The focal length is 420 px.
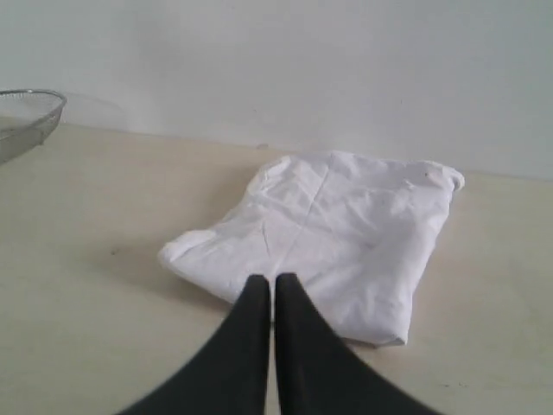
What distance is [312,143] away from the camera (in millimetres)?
686

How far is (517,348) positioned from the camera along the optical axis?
35.2cm

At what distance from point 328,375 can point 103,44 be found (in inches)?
29.51

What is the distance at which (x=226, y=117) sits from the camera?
27.81 inches

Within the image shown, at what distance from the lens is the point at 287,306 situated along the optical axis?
95 millimetres

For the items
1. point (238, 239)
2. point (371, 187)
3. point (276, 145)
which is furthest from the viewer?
point (276, 145)

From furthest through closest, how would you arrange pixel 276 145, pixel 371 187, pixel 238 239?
pixel 276 145
pixel 371 187
pixel 238 239

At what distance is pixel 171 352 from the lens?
0.35m

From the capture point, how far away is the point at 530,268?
0.44 metres

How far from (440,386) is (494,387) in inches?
1.59

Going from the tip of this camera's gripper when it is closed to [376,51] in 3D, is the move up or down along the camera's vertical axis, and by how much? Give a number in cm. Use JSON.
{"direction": "up", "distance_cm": 22.1}

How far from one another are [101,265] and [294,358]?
1.376 feet

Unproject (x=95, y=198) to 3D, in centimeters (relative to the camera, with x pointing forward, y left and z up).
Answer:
(57.4, 24.0, -1.2)

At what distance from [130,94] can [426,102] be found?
48.5 centimetres

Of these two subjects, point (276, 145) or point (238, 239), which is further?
point (276, 145)

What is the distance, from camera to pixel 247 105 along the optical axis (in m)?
0.69

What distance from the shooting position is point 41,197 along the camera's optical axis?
574mm

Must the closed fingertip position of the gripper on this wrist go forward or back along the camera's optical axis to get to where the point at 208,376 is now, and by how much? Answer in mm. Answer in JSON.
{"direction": "back", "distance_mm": 51}

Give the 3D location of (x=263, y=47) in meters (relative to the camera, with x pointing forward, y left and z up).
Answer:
(0.630, 0.018, 0.209)

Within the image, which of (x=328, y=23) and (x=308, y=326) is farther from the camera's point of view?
(x=328, y=23)

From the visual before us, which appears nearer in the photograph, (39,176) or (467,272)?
(467,272)

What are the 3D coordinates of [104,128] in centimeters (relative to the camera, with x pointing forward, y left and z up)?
(79.3, 31.6, 11.4)

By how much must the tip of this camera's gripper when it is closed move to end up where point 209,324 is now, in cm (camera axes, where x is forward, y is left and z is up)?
(25.8, 5.7, -8.7)

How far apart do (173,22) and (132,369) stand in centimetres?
50.7

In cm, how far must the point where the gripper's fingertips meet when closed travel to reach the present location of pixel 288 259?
29.4

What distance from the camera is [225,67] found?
662 mm

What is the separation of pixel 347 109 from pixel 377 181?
0.14 metres
